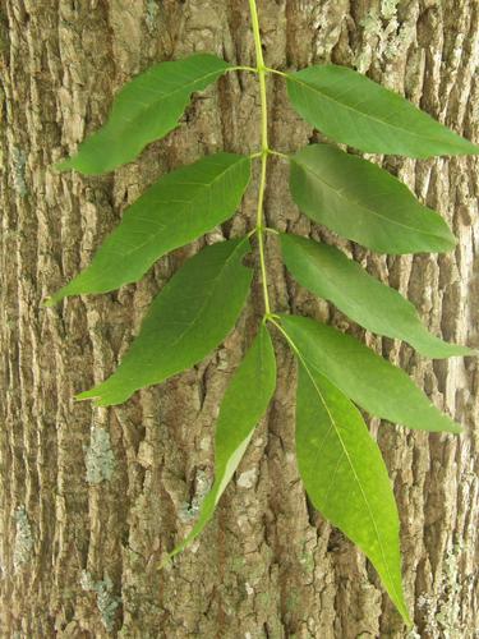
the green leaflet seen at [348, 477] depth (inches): 18
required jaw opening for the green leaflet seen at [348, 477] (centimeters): 3
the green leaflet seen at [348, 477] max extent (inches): 4
